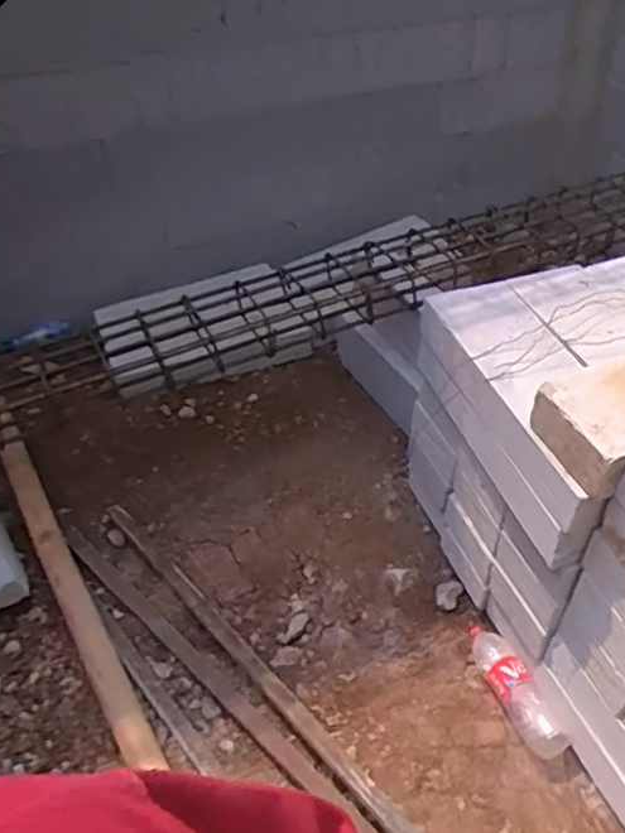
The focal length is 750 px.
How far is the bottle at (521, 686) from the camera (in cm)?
158.6
